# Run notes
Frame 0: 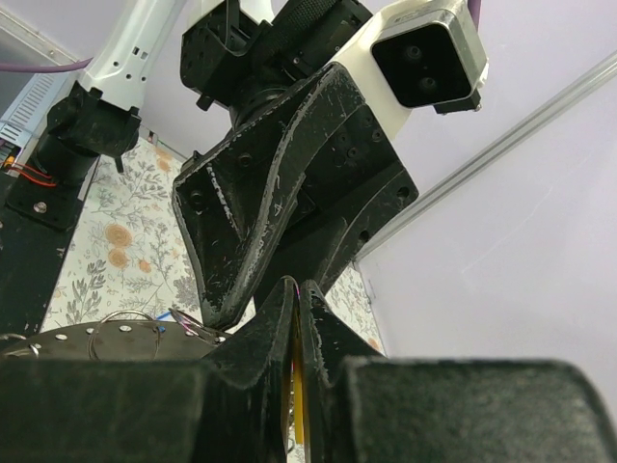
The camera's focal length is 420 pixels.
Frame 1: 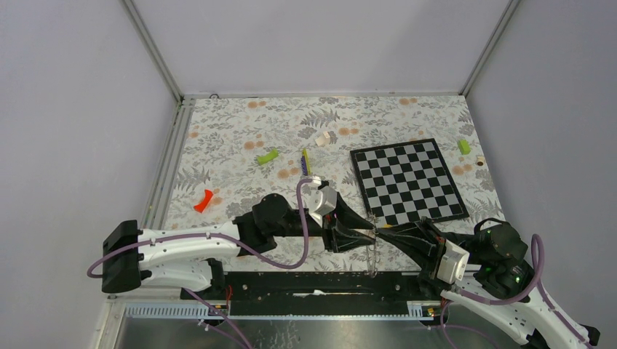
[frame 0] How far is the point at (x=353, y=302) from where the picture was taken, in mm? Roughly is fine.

approx. 996mm

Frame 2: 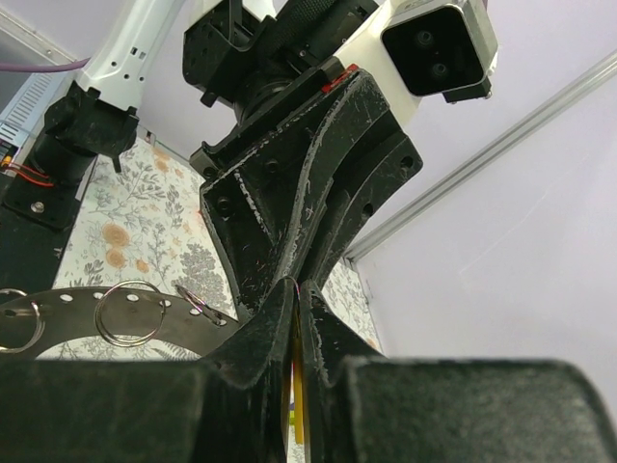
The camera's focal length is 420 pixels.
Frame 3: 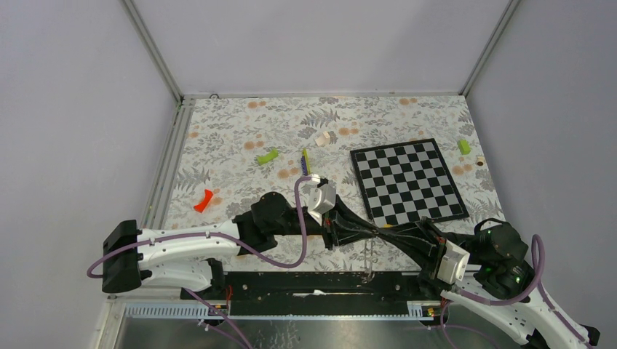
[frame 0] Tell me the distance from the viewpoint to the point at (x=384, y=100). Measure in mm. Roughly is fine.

approx. 216mm

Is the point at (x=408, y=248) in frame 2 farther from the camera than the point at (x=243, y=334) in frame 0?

yes

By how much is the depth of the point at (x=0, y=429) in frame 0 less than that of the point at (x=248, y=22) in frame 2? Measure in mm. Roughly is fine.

281mm

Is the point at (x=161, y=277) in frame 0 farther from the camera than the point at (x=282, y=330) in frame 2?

yes

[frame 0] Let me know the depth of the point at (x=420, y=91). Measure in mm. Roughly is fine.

approx. 210mm

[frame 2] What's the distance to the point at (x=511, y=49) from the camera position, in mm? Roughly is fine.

approx. 864mm

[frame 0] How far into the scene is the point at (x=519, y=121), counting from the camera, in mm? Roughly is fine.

approx. 985mm

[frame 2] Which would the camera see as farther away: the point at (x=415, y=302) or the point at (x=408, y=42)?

the point at (x=415, y=302)

